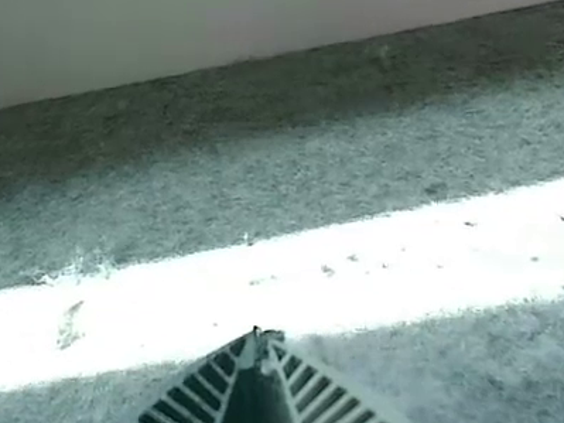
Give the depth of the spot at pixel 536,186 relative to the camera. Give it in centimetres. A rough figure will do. 31 cm
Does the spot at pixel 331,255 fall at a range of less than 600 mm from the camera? Yes
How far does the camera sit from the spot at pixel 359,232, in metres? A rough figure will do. 0.30 m
